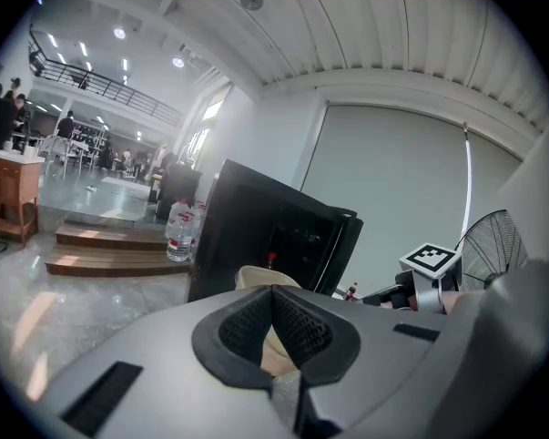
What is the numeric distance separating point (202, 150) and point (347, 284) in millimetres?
3909

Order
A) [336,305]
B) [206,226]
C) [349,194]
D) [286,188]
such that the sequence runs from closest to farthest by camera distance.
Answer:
1. [336,305]
2. [206,226]
3. [286,188]
4. [349,194]

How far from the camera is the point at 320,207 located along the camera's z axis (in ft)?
1.271

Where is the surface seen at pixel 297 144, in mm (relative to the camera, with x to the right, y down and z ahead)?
(300, -974, 1644)

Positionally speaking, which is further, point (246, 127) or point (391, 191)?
point (246, 127)

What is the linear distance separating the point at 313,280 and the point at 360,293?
1271 mm

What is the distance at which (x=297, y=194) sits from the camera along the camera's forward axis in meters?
0.338

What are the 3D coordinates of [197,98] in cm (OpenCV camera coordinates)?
(-253.9, -402.8, 328.6)

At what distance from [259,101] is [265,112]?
47.3cm

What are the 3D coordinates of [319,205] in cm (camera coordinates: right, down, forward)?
(12.8, -4.0, 38.4)

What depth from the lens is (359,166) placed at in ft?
4.680

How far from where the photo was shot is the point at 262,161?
6.243 ft

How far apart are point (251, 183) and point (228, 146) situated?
2679 millimetres

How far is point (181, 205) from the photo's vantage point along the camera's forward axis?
1583 millimetres

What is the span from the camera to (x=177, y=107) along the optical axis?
3037 millimetres

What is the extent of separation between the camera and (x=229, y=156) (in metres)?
2.330

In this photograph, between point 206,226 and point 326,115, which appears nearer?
point 206,226

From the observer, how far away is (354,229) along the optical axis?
16.06 inches

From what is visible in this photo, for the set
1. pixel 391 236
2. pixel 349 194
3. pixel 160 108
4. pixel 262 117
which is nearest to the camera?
pixel 391 236

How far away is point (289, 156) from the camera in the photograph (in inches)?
66.34

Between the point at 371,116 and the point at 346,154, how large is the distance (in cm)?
71.6

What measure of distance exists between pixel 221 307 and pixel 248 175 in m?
0.244

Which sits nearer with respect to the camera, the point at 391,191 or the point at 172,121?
the point at 391,191
